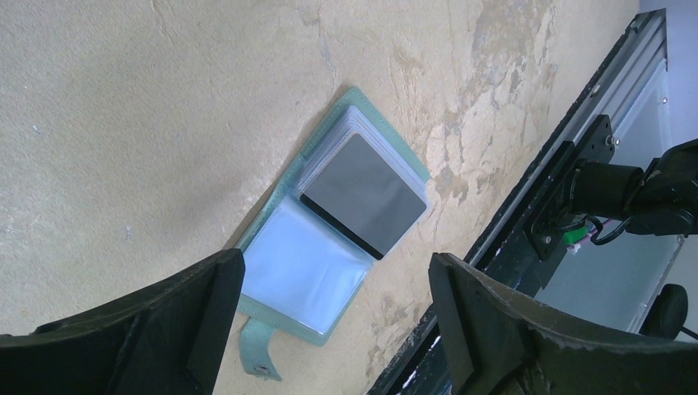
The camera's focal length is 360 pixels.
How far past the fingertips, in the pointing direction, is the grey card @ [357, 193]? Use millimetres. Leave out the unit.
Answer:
75
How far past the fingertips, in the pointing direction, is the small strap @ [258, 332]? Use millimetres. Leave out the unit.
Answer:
8
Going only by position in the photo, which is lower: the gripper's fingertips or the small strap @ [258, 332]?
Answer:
The small strap @ [258, 332]
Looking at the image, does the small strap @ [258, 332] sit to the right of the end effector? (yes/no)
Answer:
No
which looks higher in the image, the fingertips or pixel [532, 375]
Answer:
The fingertips
